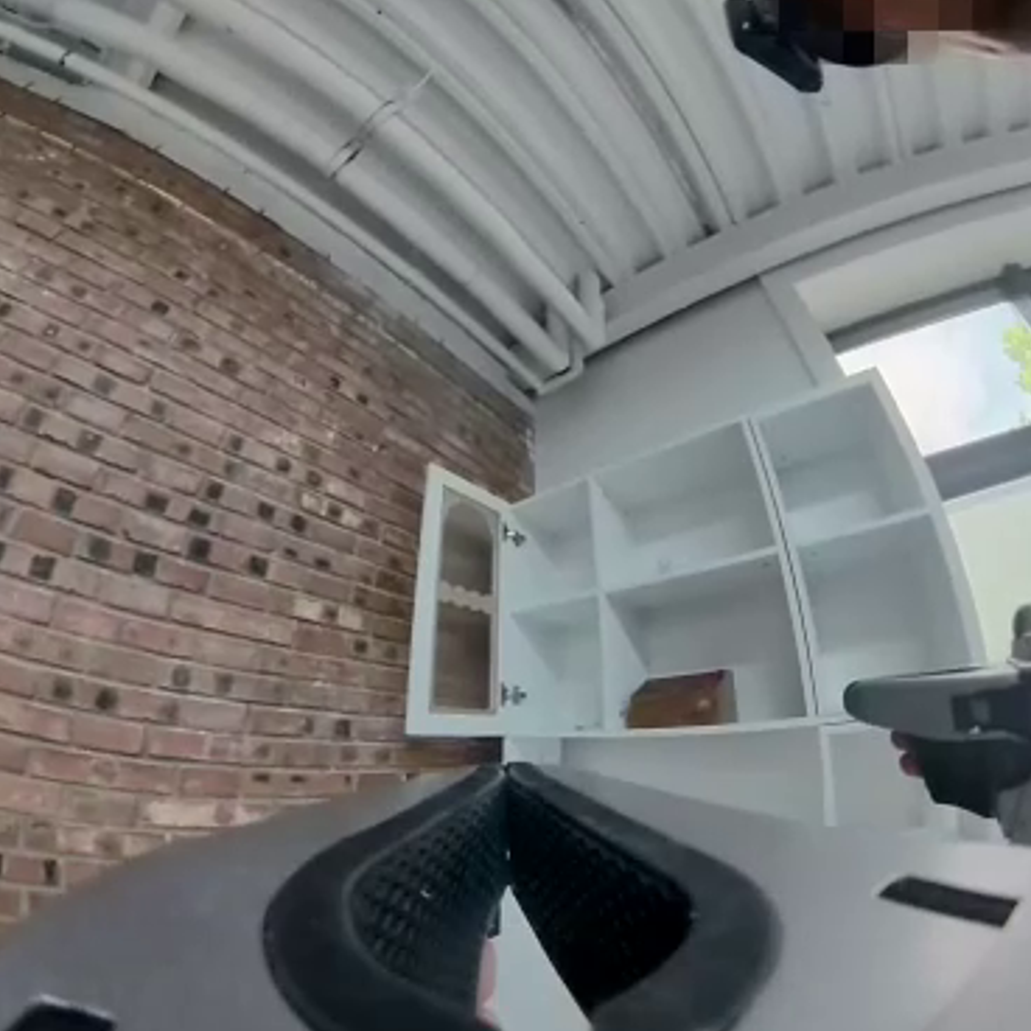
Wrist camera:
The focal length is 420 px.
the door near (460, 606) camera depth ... 99.7 centimeters
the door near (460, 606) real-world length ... 64.3 centimeters
